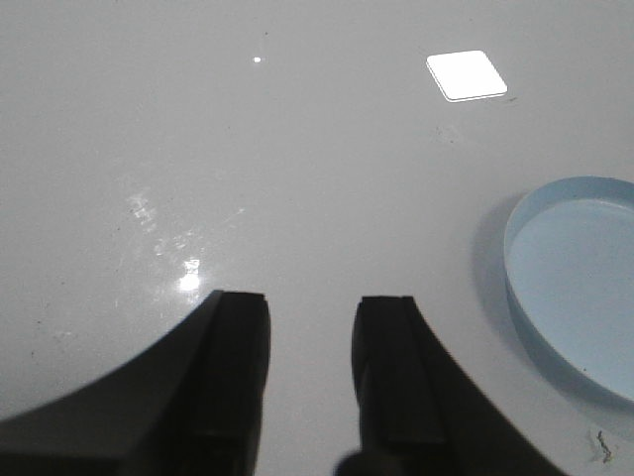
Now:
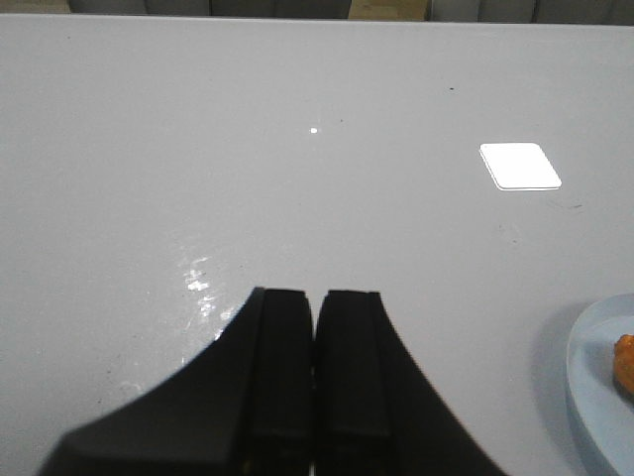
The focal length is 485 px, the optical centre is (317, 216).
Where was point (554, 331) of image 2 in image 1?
[493, 225]
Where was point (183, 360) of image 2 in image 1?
[117, 302]
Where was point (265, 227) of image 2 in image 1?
[194, 155]
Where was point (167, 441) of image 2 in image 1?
on the gripper
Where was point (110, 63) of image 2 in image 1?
out of view
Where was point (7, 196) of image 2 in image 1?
out of view
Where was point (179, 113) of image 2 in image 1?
[84, 39]
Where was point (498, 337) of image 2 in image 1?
[440, 238]
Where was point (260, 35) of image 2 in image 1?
out of view
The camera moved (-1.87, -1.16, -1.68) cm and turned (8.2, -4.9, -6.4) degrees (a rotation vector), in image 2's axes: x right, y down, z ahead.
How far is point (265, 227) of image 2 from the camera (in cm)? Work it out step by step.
Match in image 1: (194, 155)
Lens distortion: small
Without the rotation = (194, 155) rotated by (-8.2, 4.9, 6.4) degrees = (242, 214)
Disparity in x = 242 - 265 = -23 px
Pixels from centre = 242 - 317 = -75 px
Depth = (focal length · move right - pixels from centre · move ahead) / disparity = (485 · (-1.87) - (-75) · (-1.68)) / (-23) = (-906.95 - 126) / (-23) = -1032.95 / (-23) = 44.9 cm
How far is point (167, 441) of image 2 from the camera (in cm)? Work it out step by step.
Match in image 1: it moves with the camera, so can't triangulate
Depth by eye ≈ 6.4 cm
